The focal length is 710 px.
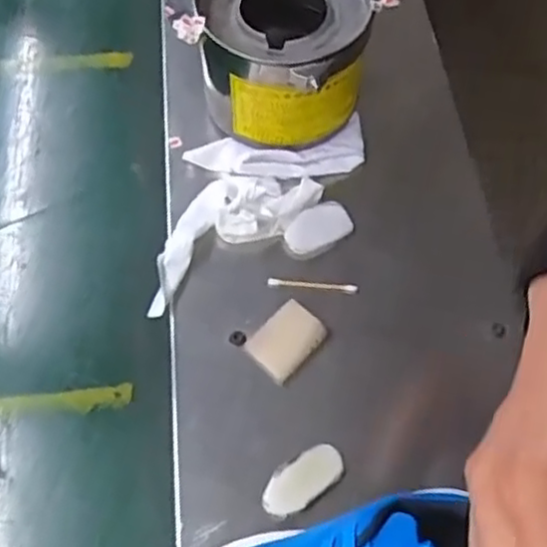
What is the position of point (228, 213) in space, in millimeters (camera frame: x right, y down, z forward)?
(-35, -48, 570)

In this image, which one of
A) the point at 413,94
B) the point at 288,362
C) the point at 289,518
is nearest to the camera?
the point at 289,518

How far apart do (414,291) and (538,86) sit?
1418 millimetres

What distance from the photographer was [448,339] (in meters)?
0.56

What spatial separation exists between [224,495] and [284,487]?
1.69 inches

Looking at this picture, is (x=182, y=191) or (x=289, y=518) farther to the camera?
(x=182, y=191)

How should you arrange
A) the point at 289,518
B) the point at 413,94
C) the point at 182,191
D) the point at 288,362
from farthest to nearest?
the point at 413,94
the point at 182,191
the point at 288,362
the point at 289,518

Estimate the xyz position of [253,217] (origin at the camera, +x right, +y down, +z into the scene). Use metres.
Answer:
(-0.015, -0.045, 0.566)

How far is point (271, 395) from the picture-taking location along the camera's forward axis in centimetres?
52.8

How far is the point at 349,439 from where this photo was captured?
1.748 ft

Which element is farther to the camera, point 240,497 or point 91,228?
point 91,228

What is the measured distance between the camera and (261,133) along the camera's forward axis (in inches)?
23.48

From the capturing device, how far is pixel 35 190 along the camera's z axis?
25.23 inches

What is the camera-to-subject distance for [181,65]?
0.65 m

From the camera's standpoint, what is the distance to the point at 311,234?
0.58 metres

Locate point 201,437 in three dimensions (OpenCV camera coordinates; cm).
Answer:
(-5.0, 11.5, 50.8)

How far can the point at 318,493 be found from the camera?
0.49 meters

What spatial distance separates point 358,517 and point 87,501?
0.20 meters

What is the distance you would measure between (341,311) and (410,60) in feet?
0.98

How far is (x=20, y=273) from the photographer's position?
612 millimetres

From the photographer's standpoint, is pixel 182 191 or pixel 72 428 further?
pixel 182 191

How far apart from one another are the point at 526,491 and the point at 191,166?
44.5cm

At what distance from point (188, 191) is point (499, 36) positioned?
1.41 meters
